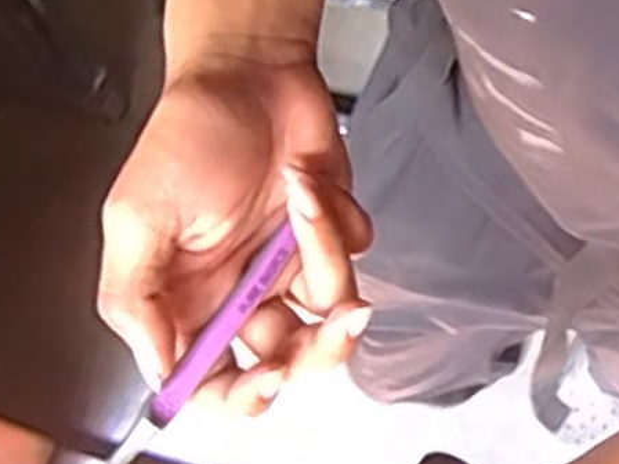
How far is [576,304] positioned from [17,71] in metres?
1.157

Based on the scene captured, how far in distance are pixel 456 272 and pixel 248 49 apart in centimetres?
27.1

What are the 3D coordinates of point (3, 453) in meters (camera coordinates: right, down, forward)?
(-0.341, 0.249, 1.198)

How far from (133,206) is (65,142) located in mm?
1251

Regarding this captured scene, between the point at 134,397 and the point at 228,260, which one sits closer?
the point at 228,260

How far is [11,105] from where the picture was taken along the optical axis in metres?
1.517

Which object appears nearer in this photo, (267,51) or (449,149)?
(267,51)

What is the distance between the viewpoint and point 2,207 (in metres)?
1.510

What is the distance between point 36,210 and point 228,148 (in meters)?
1.228

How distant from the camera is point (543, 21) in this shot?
1.059 feet

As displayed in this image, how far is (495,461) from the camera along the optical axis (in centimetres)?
127.7

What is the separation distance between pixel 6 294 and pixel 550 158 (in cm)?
120.2

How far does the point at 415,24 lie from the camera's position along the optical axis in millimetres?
589

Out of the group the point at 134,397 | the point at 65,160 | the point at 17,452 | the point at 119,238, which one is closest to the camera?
the point at 119,238

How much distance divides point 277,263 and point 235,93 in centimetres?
6.5

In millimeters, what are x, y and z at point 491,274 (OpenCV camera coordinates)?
(108, 25, 595)

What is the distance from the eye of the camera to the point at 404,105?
1.944 feet

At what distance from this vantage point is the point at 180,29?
15.02 inches

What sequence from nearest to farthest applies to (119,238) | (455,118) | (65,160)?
(119,238)
(455,118)
(65,160)

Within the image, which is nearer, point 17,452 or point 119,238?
point 119,238

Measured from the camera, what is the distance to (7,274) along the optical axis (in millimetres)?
1493

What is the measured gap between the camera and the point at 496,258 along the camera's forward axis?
0.589 meters

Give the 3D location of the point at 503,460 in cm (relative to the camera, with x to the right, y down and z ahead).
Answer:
(24.7, 29.2, 127.9)
